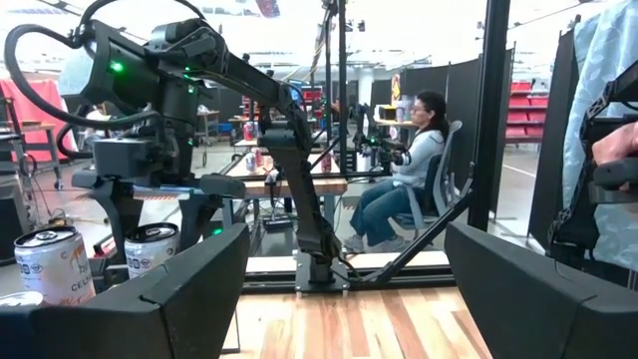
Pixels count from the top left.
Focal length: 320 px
The surface at (471, 35) is it farther from camera than the surface at (612, 31)?
[A] Yes
[B] No
Answer: [A]
quick q: the surface at (283, 190) farther from cam than the surface at (295, 338)?
[A] Yes
[B] No
Answer: [A]
Check: the surface at (124, 143) nearer than 43 centimetres to camera?
[A] Yes
[B] No
Answer: [A]
Not the pixel distance, the real one: how far is the surface at (471, 35) from the surface at (168, 159)?
[A] 256.2 centimetres
[B] 516.5 centimetres
[C] 127.1 centimetres
[D] 1041.5 centimetres
Answer: [B]
please estimate depth for the surface at (138, 75)
[A] 18.0 centimetres
[B] 33.2 centimetres
Answer: [B]
Estimate the camera's range to the surface at (168, 159).
[A] 20.6 centimetres
[B] 12.1 centimetres
[C] 35.0 centimetres
Answer: [C]
